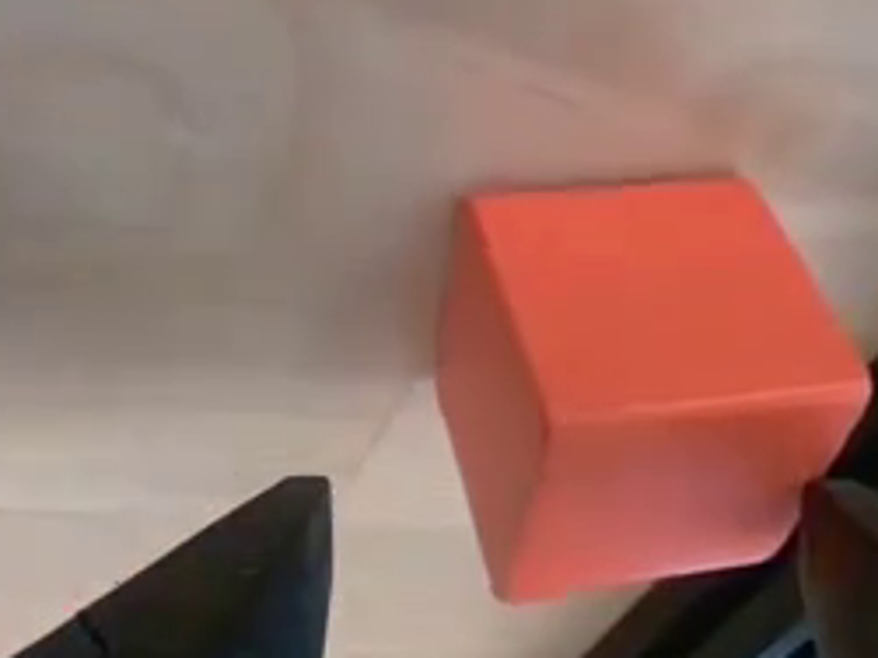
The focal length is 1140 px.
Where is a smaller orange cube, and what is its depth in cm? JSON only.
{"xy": [652, 369], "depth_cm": 9.8}
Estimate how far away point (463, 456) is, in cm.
12.3
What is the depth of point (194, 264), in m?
0.111
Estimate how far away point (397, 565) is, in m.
0.165
